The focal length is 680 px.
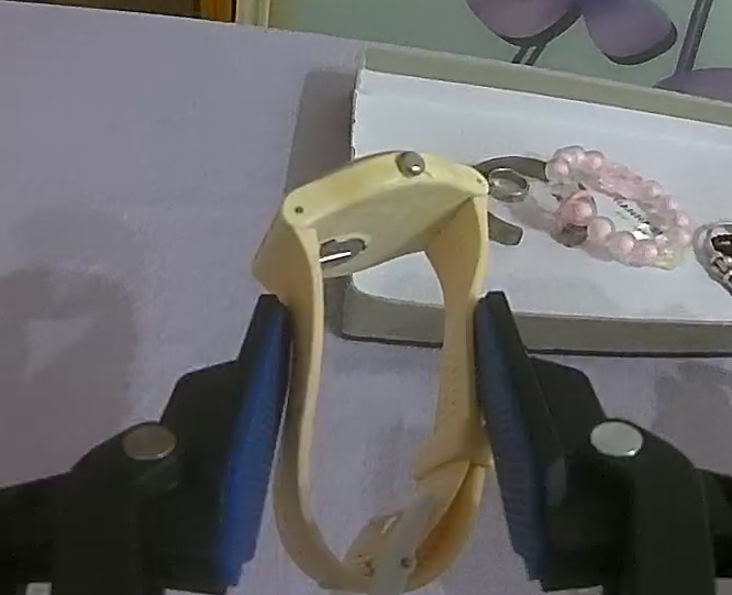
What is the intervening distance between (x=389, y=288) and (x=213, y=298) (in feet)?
0.235

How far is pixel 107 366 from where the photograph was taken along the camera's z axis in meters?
0.234

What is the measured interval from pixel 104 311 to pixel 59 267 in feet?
0.103

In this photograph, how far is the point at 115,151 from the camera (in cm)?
31.3

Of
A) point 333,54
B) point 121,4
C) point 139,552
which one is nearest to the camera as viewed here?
point 139,552

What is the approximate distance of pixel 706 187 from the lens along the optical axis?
14.33 inches

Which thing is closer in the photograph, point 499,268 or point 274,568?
point 274,568

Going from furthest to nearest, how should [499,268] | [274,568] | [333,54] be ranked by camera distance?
[333,54] > [499,268] > [274,568]

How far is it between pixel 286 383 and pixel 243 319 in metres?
0.151

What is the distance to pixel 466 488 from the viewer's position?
0.391ft

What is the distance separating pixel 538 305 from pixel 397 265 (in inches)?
2.47

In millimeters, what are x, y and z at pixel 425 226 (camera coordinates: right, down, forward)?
(12, -14, 133)

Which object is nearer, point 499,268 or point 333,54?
point 499,268

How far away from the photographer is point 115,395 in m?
0.227

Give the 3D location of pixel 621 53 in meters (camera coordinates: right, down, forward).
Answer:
(0.325, -0.297, 0.767)

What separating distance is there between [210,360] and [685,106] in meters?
0.330

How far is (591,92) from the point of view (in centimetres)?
38.2

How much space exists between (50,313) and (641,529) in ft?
0.763

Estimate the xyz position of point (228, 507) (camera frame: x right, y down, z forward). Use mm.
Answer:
(-16, 26, 77)

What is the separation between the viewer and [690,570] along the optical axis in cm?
6.1

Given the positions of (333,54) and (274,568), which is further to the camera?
(333,54)

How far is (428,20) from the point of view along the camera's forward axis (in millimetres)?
743

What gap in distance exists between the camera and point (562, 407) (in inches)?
3.52
